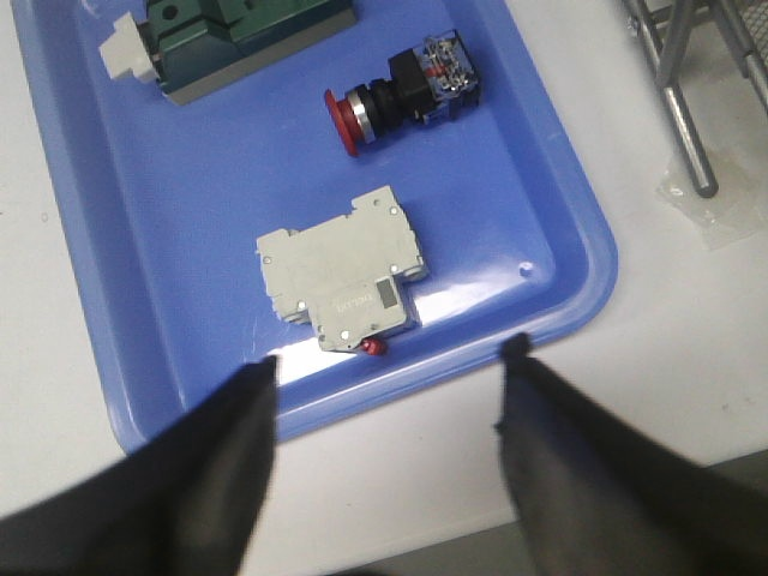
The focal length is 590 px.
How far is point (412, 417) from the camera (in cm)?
30.6
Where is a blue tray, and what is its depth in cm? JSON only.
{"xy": [169, 191], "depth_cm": 34.7}
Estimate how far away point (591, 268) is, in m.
0.27
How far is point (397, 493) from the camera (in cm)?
30.1
